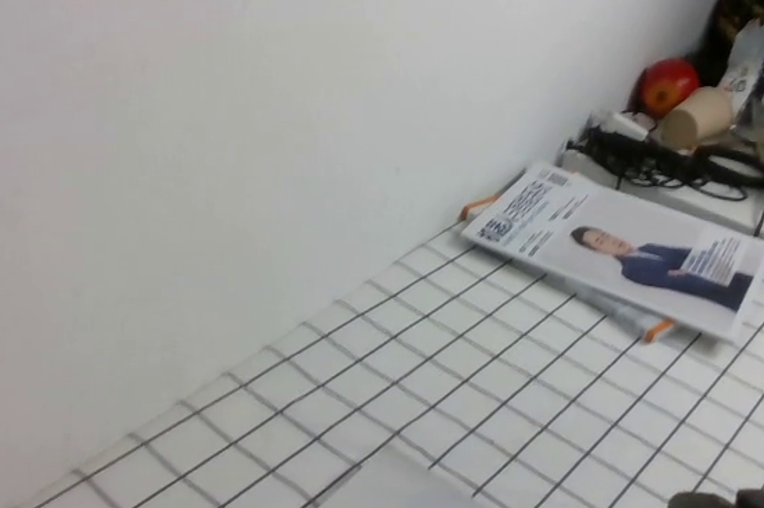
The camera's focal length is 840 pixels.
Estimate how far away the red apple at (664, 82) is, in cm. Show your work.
True size ≈ 6.8 cm
Endpoints: (651, 67), (680, 102)
Apparent size = √((680 - 651)² + (102 - 67)²) = 45 px
Distance from the camera = focal length × true size / apparent size = 840 × 6.8 / 45 = 126.9 cm
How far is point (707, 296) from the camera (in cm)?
86.8
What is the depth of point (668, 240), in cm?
94.6
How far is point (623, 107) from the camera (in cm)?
122.0
